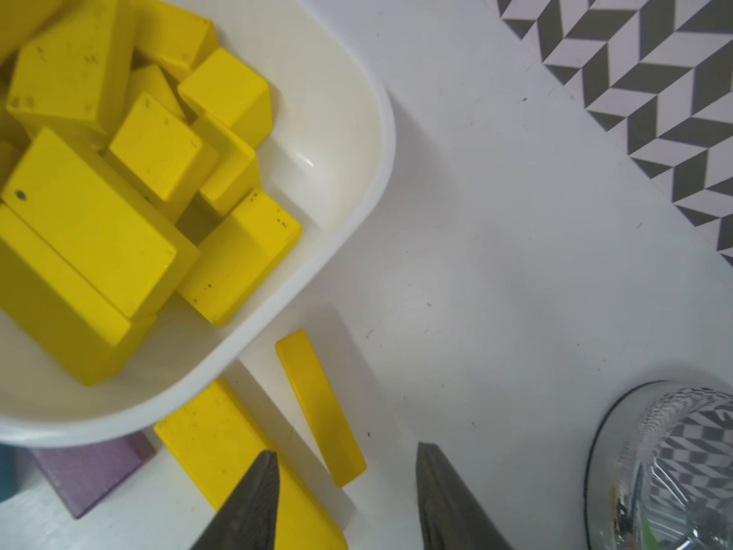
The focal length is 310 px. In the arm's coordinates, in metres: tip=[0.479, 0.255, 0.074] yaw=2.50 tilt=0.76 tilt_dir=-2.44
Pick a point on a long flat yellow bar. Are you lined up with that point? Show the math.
Long flat yellow bar: pixel (217, 438)
Going straight down, the gripper lands at: (315, 437)
Offset right in the image ≈ -0.042 m
Offset up in the image ≈ 0.000 m
Image right, in the arm's axes = (cos(yaw), sin(yaw)) = (cos(2.50), sin(2.50)) = (-0.801, 0.598)
Image up, in the arm's axes = (-sin(yaw), cos(yaw)) = (-0.598, -0.801)
Move = offset right * image right + offset up * image up = -0.042 * (-0.801, 0.598) + 0.000 * (-0.598, -0.801) = (0.034, -0.025) m
Goal = tip + move = (0.479, 0.255) + (0.034, -0.025) = (0.513, 0.230) m
Distance to move = sqrt(0.034^2 + (-0.025)^2) = 0.042 m
Lined up (within 0.02 m)? 0.042 >= 0.02, so no
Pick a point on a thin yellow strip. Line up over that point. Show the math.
Thin yellow strip: pixel (318, 404)
Going straight down, the gripper lands at: (315, 437)
Offset right in the image ≈ 0.000 m
Offset up in the image ≈ 0.013 m
Image right, in the arm's axes = (cos(yaw), sin(yaw)) = (cos(2.50), sin(2.50)) = (-0.801, 0.598)
Image up, in the arm's axes = (-sin(yaw), cos(yaw)) = (-0.598, -0.801)
Move = offset right * image right + offset up * image up = 0.000 * (-0.801, 0.598) + 0.013 * (-0.598, -0.801) = (-0.008, -0.010) m
Goal = tip + move = (0.479, 0.255) + (-0.008, -0.010) = (0.471, 0.245) m
Distance to move = sqrt((-0.008)^2 + (-0.010)^2) = 0.013 m
Lined up before moving (within 0.02 m)? 0.013 < 0.02, so yes
